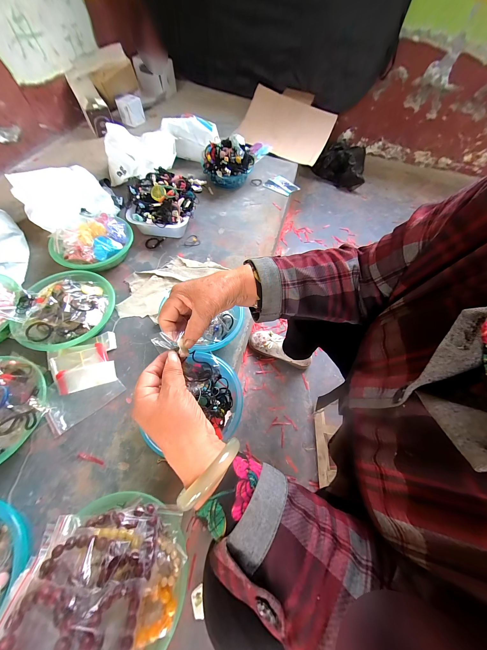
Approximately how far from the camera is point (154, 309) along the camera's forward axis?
650mm

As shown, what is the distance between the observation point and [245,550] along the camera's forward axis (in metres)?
0.168

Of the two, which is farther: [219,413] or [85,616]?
[219,413]

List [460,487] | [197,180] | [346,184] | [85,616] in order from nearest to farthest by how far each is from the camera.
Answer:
1. [460,487]
2. [85,616]
3. [197,180]
4. [346,184]

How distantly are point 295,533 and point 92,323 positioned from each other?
609mm

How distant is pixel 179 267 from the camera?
73.4 centimetres

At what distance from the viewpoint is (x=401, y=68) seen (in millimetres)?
1176

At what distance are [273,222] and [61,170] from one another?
82.7cm

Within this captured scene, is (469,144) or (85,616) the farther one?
(469,144)

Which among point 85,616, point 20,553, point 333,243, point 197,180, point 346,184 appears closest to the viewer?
point 85,616

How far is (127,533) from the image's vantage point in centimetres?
34.0

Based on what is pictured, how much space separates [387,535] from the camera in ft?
0.604

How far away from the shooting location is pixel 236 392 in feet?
1.715

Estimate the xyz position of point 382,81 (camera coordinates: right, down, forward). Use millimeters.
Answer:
(801, -1400, 1221)

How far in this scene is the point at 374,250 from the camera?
283 millimetres

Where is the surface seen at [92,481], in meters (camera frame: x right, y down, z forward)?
(-0.321, 0.333, 0.454)

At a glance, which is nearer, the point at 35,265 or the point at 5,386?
the point at 5,386

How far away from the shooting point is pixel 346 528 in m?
0.200

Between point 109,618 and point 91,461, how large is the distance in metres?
0.272

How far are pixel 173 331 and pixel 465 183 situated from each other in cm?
232.0

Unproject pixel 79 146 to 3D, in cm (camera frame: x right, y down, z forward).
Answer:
(-86.2, -93.7, 111.6)

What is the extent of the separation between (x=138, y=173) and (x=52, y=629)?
4.010 feet

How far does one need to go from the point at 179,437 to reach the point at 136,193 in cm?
85.1
